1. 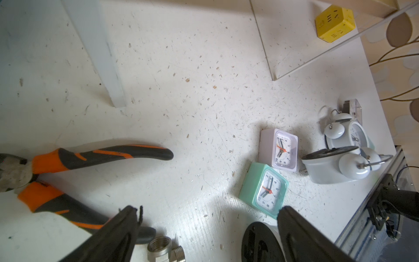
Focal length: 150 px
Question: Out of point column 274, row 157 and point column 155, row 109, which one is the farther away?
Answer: Point column 274, row 157

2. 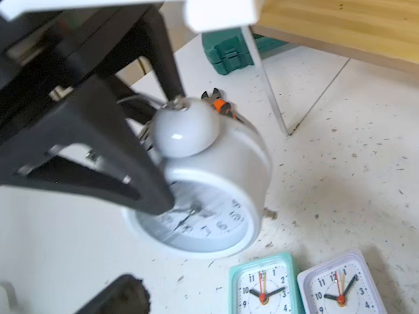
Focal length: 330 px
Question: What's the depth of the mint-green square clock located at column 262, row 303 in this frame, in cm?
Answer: 29.2 cm

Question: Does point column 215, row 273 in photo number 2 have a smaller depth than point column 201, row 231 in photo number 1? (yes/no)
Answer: No

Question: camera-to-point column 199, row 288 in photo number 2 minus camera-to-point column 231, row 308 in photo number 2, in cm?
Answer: 5.5 cm

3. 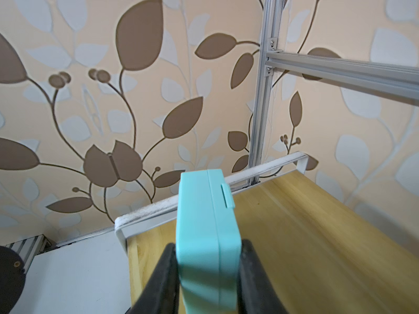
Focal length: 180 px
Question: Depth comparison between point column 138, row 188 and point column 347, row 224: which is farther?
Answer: Point column 138, row 188

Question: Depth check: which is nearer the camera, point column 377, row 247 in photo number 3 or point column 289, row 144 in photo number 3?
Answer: Point column 377, row 247 in photo number 3

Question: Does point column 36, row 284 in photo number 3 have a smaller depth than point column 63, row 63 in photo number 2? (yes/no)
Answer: No

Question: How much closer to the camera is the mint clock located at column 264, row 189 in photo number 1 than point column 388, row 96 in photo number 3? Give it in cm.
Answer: 7.5 cm

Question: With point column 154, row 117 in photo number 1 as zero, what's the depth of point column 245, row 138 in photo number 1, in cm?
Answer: 5.9 cm

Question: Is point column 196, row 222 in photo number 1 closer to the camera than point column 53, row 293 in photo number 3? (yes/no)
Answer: Yes

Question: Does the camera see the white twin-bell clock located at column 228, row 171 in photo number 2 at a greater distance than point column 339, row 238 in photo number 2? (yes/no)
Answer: No

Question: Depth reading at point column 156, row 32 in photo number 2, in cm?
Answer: 17.9 cm

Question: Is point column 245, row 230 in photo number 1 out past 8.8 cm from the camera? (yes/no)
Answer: Yes

